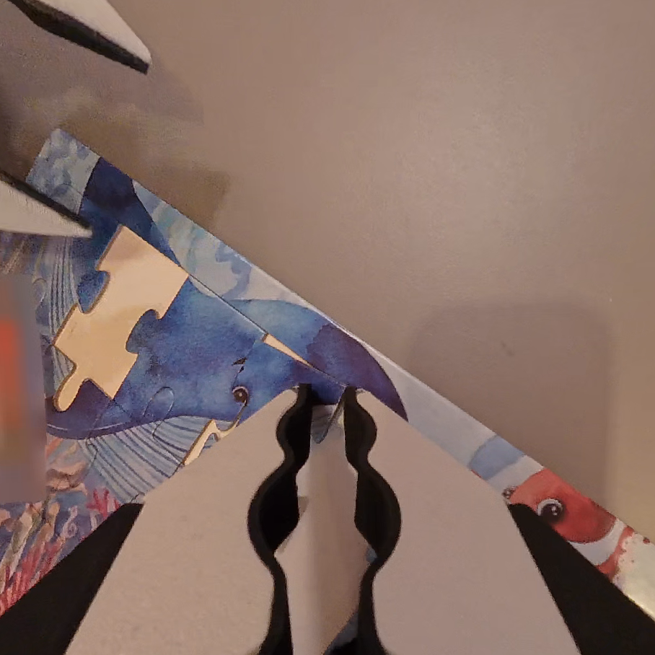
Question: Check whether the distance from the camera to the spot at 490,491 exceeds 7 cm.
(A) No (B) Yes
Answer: B

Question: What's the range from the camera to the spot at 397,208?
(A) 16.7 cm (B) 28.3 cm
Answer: A

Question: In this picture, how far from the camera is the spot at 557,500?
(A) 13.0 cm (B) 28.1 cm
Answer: A

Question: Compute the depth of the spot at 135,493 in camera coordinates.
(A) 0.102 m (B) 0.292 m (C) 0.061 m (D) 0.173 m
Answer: D

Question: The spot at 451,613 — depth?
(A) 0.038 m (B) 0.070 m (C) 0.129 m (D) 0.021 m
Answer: B

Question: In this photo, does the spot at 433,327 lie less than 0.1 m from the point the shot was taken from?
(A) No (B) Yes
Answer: A

